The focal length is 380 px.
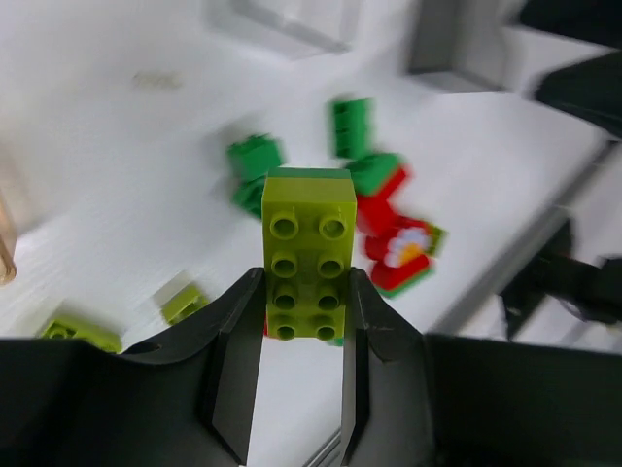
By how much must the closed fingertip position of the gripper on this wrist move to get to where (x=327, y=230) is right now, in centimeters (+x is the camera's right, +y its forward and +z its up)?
(1.2, -1.8, 1.9)

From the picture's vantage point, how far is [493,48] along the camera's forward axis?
0.34 meters

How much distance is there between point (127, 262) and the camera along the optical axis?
264 millimetres

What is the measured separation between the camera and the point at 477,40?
34.0 cm

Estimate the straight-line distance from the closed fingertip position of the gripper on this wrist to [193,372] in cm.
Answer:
8.8

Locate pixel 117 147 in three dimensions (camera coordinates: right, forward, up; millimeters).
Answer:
(-125, 245, 58)

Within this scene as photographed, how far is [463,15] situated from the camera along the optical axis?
0.31 m

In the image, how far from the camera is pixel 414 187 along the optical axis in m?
0.40

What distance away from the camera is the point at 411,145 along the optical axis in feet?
1.27

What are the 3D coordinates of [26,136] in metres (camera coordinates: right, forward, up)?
(-0.164, 0.218, 0.058)

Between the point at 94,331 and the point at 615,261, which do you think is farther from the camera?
the point at 615,261

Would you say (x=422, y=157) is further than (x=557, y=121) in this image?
No

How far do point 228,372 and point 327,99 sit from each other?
0.28m

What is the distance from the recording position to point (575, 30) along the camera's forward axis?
218 millimetres

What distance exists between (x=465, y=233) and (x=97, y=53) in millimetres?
417

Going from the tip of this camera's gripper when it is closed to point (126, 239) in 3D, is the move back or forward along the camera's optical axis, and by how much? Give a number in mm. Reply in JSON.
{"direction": "forward", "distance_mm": 111}

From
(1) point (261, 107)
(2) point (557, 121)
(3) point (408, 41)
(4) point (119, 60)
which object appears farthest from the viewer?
(2) point (557, 121)

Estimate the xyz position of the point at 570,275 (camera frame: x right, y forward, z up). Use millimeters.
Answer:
(358, 523, -54)

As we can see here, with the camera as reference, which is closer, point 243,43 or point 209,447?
point 209,447

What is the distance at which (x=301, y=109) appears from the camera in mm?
311

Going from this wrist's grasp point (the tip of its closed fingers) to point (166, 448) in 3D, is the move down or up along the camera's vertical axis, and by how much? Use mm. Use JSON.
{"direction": "down", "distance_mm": 17}

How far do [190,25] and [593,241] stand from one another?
74.3cm

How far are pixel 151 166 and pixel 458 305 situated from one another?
1.358ft

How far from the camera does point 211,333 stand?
0.278 ft

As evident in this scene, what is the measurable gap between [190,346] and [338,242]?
71 millimetres

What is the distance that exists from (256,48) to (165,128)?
0.09 meters

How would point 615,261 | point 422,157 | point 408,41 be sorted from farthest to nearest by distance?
point 615,261 → point 422,157 → point 408,41
